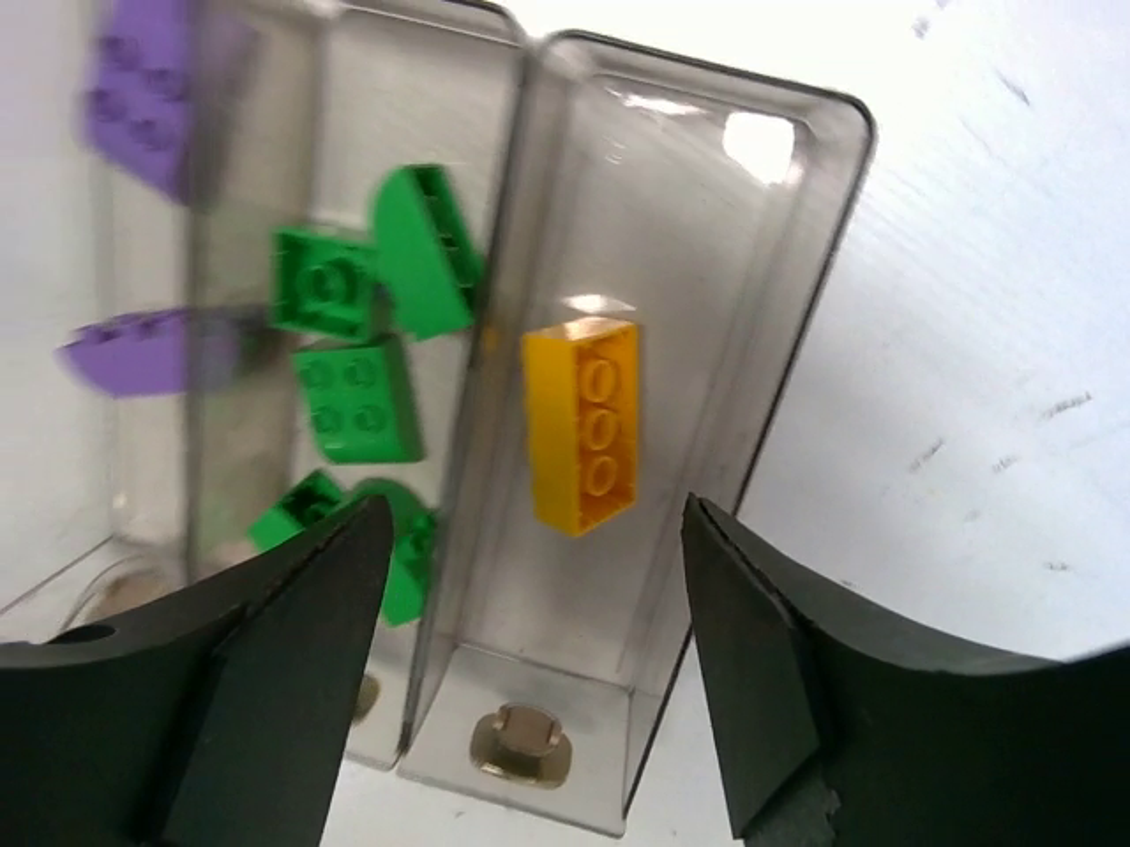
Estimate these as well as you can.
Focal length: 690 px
Query: How long would a straight line from the orange-yellow brick at x=578, y=362 to the green brick at x=355, y=387 be (centimeters)?
Result: 7.5
Query: What's the overall length of the orange-yellow brick at x=578, y=362 (centimeters)?
Result: 6.9
Query: Looking at the picture, what's the actual width of the green brick at x=355, y=387 (centimeters)?
Result: 3.4
